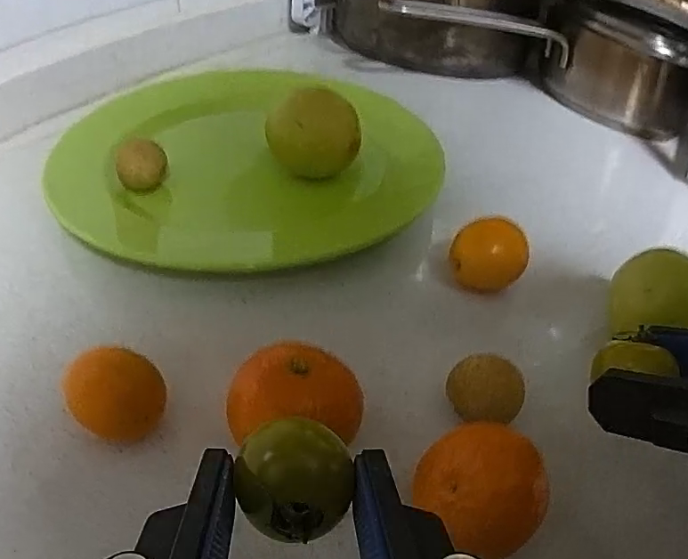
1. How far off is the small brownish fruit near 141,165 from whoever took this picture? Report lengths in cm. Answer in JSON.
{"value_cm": 26.1}
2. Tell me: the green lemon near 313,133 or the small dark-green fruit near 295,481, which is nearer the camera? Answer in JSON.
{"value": "small dark-green fruit"}
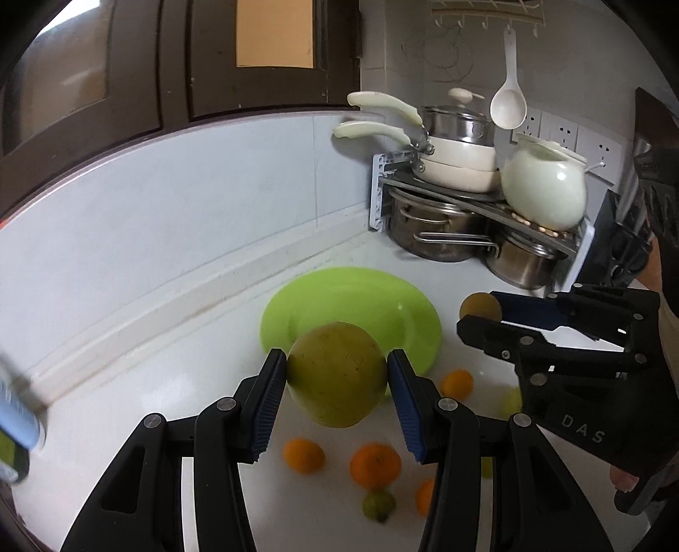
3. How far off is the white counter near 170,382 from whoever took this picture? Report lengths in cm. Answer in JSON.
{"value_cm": 25.3}
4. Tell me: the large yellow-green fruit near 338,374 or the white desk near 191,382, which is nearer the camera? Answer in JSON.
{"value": "large yellow-green fruit"}
